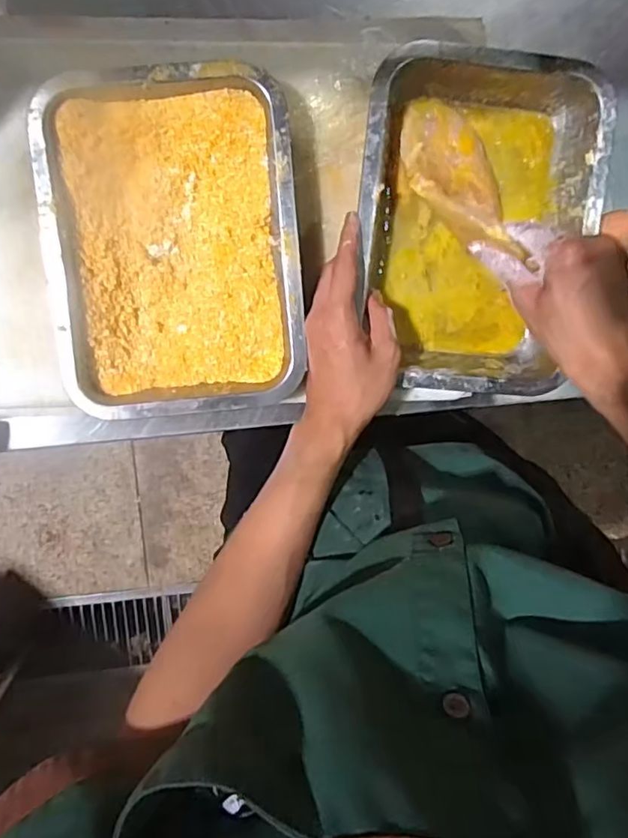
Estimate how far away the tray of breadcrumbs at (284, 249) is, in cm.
46.8
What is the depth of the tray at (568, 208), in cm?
47.3
